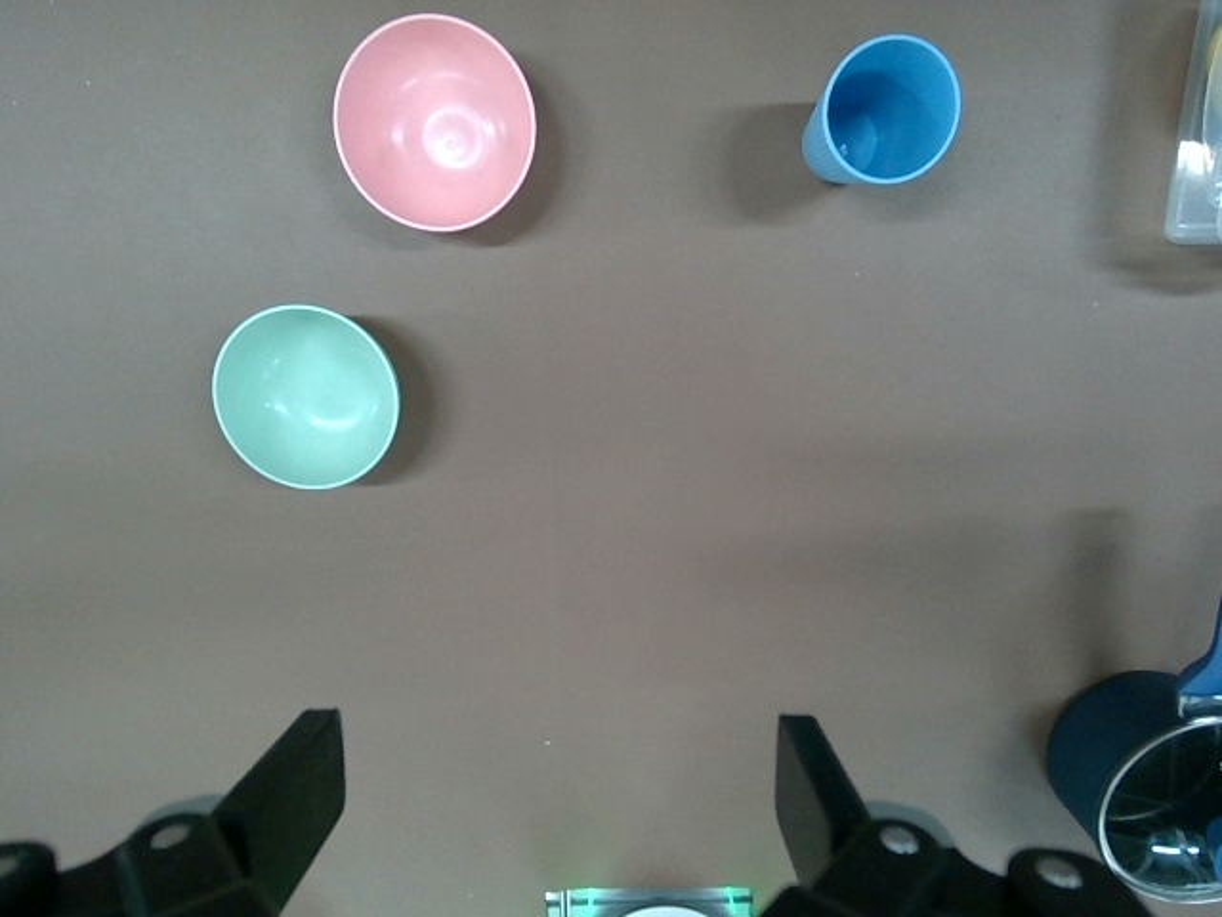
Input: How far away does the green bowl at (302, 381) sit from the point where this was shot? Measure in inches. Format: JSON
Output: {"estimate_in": 22.5}
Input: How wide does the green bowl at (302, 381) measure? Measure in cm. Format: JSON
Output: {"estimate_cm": 13.0}
